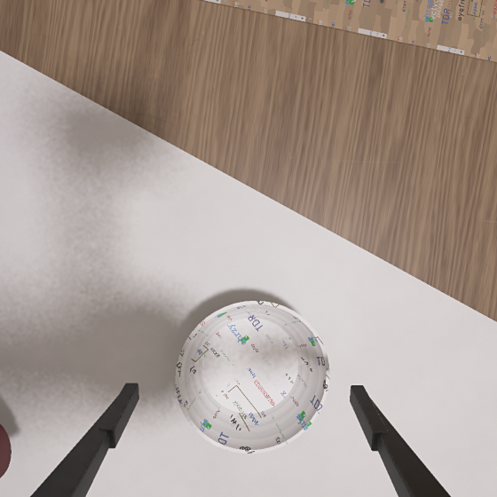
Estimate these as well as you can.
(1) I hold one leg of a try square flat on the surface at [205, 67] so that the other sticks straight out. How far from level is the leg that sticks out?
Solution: around 90°
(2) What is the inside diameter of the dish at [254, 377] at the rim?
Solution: around 7.7 cm
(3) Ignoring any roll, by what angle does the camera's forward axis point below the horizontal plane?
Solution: around 84°
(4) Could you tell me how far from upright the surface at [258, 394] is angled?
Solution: around 90°
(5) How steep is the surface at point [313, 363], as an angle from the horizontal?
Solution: around 55°
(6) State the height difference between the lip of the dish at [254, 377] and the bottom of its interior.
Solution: around 1.7 cm
